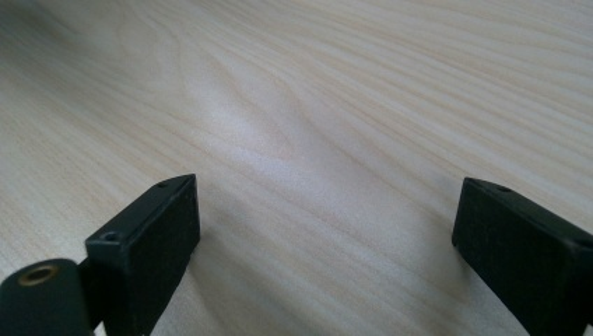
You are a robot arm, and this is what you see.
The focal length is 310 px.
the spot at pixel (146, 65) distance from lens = 0.140 m
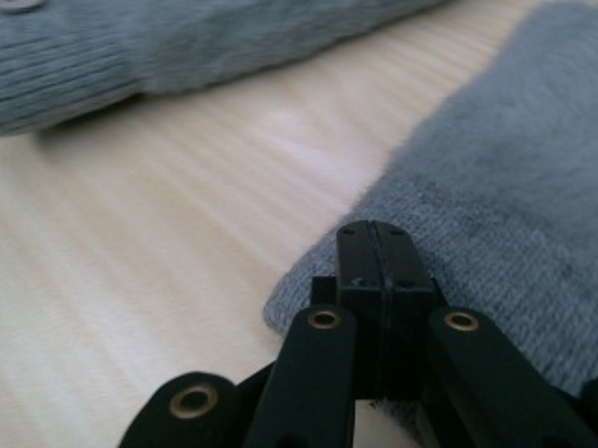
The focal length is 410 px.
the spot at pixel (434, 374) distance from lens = 0.069 m
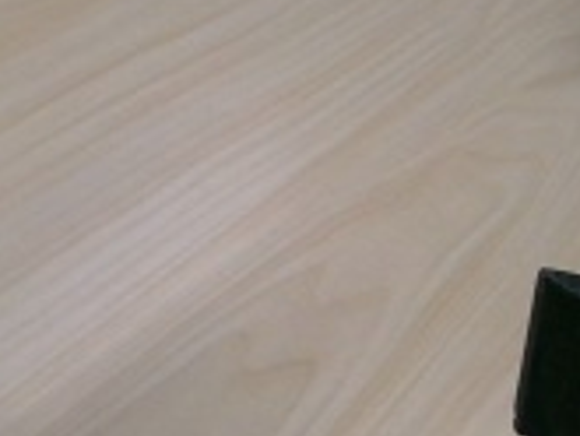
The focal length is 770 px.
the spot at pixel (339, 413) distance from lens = 0.244 m
